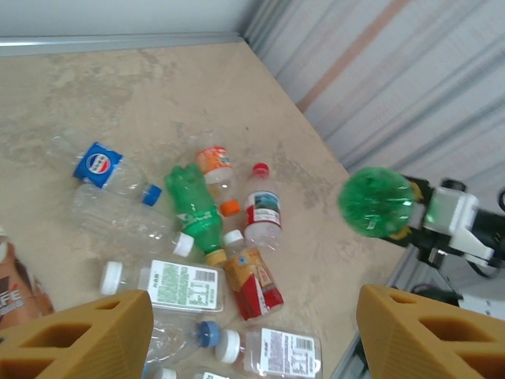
[request] If you covered the left half of this photo with your hand, would most of the held green bottle located at <378, 201> still be visible?
[reply] yes
[request] Suppose a lens blur is added that grows stronger with distance from the camera. Which of the loose bottles located at <256, 276> or the held green bottle located at <378, 201> would be more blurred?
[reply] the loose bottles
[request] Using only one horizontal arrow key, which one, right or left, walks a crosshair from the held green bottle located at <378, 201> onto the loose bottles located at <256, 276>?
[reply] left
[request] Of the held green bottle located at <378, 201> and the loose bottles located at <256, 276>, is the loose bottles located at <256, 276> the one that isn't nearer the camera?
[reply] yes
[request] In image coordinates where y increases downward, which object has the bigger y value: the loose bottles located at <256, 276> or the held green bottle located at <378, 201>?
[reply] the loose bottles
